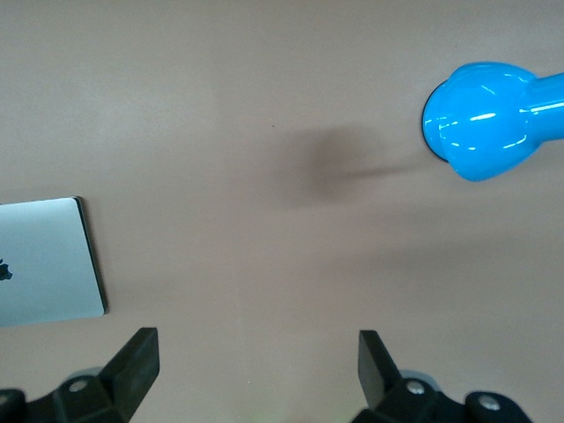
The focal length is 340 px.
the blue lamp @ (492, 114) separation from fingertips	0.293 meters.
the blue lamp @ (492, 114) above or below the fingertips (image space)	Above.
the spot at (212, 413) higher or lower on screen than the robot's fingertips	Lower.
